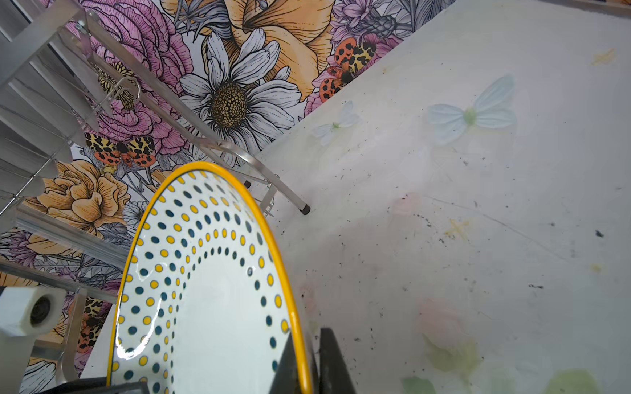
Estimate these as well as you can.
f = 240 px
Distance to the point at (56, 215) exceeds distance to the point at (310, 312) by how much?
around 15.3 in
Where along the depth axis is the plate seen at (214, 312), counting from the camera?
around 6.0 in
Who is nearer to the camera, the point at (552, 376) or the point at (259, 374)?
the point at (259, 374)
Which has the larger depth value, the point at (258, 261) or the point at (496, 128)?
the point at (496, 128)
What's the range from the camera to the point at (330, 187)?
around 16.0 in
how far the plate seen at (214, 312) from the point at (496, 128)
around 13.4 in
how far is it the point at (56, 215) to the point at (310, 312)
around 33.3 in
